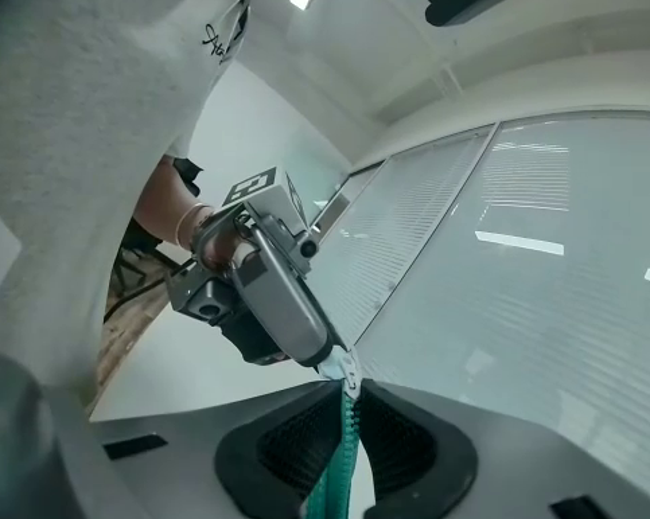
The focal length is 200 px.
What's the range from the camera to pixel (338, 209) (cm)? 254.4
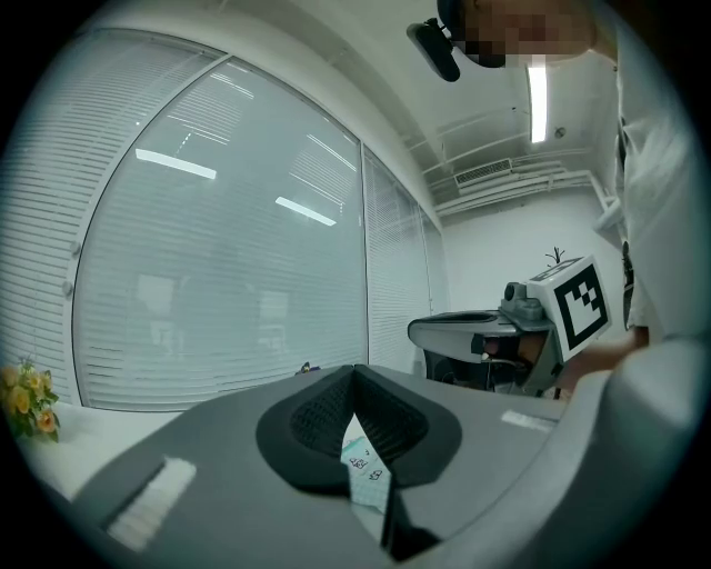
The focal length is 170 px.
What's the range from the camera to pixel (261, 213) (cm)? 51.0
